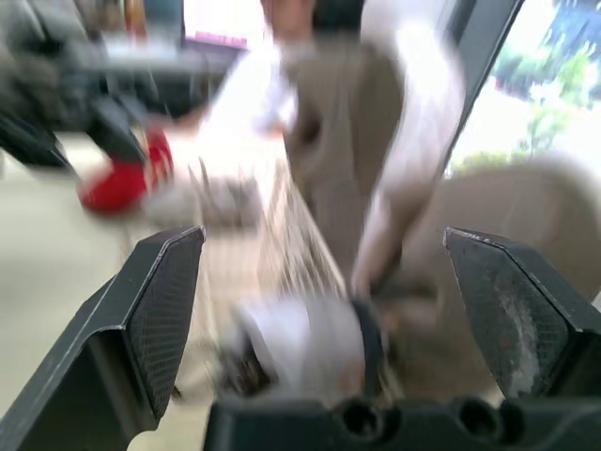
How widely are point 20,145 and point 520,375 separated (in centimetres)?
31.1

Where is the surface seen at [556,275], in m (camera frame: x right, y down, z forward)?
(0.051, 0.011, 0.071)

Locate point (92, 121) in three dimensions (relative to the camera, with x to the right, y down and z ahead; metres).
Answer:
(-0.154, -0.075, 0.276)

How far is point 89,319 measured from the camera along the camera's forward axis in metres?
0.06

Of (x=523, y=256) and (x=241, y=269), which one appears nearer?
(x=523, y=256)

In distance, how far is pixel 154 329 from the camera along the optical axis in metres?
0.07

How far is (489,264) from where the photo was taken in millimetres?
82

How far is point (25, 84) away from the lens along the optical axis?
0.25m

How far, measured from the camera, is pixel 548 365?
0.208 ft

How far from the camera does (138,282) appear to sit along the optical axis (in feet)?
0.22

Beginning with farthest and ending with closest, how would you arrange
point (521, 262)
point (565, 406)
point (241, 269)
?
point (241, 269), point (521, 262), point (565, 406)

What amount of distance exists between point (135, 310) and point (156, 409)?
0.02 metres

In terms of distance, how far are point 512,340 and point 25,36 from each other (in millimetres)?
316

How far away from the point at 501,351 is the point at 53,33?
309mm

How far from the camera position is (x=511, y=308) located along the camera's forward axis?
74 millimetres

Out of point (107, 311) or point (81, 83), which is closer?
point (107, 311)

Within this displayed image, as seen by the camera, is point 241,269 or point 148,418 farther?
point 241,269

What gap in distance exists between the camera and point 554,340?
0.205ft

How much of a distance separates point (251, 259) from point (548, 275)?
0.35 metres

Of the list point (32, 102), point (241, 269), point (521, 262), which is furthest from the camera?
point (241, 269)

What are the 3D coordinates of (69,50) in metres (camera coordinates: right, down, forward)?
(-0.158, -0.119, 0.255)

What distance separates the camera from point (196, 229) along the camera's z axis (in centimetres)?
10.0

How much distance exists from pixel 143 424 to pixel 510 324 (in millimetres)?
74
